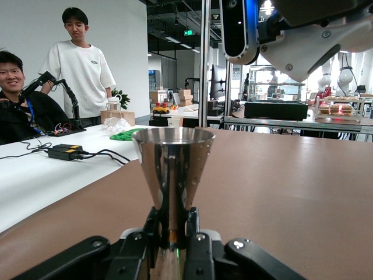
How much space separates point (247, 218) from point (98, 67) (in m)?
2.03

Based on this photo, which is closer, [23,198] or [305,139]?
[23,198]

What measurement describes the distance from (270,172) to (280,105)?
49.25 inches

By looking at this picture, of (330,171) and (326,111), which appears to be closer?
(330,171)

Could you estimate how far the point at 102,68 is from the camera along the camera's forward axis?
81.54 inches

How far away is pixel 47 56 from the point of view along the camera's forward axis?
6.054ft

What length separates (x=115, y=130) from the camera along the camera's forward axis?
1211mm

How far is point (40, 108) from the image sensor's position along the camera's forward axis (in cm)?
135.6

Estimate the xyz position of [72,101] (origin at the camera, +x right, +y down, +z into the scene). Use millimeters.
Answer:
(-662, -237, 1290)

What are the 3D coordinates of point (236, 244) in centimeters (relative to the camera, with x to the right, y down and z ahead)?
(2.4, 5.0, 11.0)

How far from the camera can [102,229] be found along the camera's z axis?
408mm

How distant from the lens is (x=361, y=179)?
0.65m

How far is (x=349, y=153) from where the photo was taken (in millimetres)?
904

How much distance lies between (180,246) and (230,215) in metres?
0.35

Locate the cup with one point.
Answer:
(177, 160)

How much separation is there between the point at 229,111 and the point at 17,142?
1.57m

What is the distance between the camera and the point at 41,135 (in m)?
1.20

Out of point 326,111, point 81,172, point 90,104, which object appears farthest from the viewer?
point 90,104
